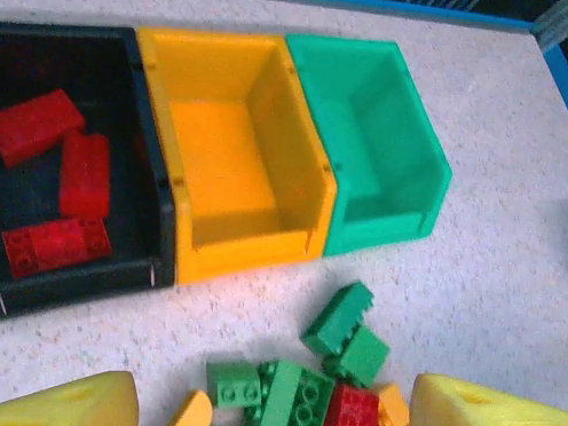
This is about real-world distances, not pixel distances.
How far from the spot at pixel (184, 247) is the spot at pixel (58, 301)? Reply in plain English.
Measured in 3D, the distance from the spot at pixel (58, 301) to the spot at pixel (184, 247) is 0.086 metres.

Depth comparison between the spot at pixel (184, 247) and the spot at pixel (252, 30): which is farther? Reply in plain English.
Comparing how far the spot at pixel (184, 247) and the spot at pixel (252, 30) are from the camera, the farther is the spot at pixel (252, 30).

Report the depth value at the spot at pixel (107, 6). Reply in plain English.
Looking through the camera, the spot at pixel (107, 6) is about 0.410 metres away.

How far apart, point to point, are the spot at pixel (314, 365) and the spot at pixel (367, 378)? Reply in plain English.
Taking depth into account, the spot at pixel (314, 365) and the spot at pixel (367, 378) are 0.044 metres apart.

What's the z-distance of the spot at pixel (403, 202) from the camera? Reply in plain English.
As far as I can tell, the spot at pixel (403, 202) is 0.431 metres from the camera.

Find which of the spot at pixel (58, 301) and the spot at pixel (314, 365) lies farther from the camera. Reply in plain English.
For the spot at pixel (58, 301) versus the spot at pixel (314, 365), the deeper object is the spot at pixel (314, 365).

